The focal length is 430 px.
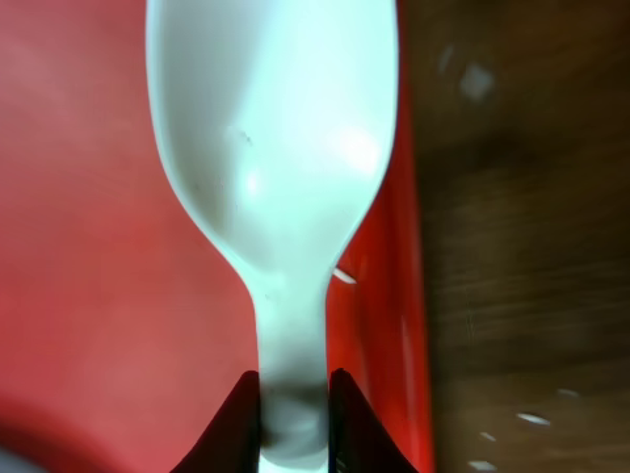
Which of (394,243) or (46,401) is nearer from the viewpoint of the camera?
(394,243)

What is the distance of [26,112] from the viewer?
104 millimetres

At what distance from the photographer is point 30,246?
4.75 inches

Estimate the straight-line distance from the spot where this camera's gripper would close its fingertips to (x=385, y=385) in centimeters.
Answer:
4.7

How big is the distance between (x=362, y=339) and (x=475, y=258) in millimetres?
39

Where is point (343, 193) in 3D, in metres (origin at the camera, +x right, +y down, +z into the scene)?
(0.004, -0.007, 0.070)

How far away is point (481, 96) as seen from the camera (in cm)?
9.8

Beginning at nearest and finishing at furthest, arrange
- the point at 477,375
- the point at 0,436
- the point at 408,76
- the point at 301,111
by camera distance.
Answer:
the point at 301,111, the point at 408,76, the point at 477,375, the point at 0,436

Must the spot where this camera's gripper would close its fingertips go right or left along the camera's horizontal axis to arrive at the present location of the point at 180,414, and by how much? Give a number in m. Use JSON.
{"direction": "left", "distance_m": 0.042}

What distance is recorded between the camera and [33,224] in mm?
117

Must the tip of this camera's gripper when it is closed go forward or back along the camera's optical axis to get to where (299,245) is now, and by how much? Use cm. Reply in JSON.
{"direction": "back", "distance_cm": 2.3}

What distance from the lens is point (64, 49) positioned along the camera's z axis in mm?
97

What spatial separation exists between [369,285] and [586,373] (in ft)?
0.230

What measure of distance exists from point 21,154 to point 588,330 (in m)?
0.162

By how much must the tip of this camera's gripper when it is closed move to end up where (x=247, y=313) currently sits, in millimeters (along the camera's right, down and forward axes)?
(-15, -12, 31)

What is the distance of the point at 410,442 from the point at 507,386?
0.118ft

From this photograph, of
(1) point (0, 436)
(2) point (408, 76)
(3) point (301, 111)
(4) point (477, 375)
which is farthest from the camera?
(1) point (0, 436)

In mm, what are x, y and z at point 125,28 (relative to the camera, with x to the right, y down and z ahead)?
(-44, -48, 95)

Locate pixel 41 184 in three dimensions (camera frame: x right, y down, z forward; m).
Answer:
(-0.075, -0.014, 0.112)

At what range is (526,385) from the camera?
13.1 cm

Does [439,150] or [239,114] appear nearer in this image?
[239,114]

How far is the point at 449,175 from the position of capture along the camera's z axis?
10.6cm

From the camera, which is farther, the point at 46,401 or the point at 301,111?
the point at 46,401

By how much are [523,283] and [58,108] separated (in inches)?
5.08

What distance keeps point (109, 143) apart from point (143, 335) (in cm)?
6.1

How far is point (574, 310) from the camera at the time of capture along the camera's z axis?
4.69 inches

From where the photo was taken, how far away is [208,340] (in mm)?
131
